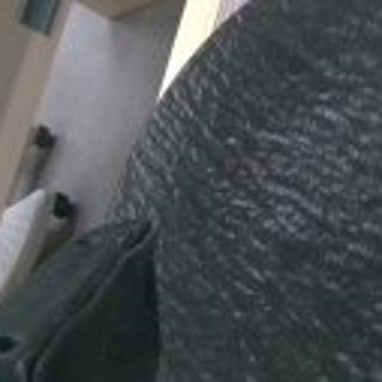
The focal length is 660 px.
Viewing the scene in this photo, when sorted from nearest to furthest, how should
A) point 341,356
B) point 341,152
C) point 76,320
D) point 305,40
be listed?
point 76,320
point 341,356
point 341,152
point 305,40

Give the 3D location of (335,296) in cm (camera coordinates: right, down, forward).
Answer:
(4.6, 3.3, 20.1)

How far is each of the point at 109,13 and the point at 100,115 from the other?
1.085 ft

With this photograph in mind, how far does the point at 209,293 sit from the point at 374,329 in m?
0.077

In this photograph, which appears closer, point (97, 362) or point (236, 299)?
point (97, 362)

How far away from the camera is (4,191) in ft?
4.367

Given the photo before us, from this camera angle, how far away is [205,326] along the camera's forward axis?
0.241m

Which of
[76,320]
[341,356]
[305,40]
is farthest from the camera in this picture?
[305,40]

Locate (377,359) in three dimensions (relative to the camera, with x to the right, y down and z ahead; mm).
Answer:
(53, 48, 179)

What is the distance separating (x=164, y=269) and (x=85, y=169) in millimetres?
1592

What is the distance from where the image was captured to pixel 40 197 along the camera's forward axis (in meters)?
1.772

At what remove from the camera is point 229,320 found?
234 mm

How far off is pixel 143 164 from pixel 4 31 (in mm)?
1121

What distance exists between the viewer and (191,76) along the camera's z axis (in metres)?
0.283

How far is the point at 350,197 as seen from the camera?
8.21 inches

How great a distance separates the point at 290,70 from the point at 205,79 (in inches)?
1.70

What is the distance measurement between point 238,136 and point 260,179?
23 millimetres

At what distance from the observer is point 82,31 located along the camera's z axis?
217.5 cm

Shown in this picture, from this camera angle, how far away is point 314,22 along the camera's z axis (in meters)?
0.240

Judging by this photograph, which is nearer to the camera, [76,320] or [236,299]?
[76,320]

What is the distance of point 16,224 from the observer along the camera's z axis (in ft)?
5.899

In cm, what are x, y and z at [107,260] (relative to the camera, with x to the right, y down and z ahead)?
(-1.1, 0.9, 9.0)
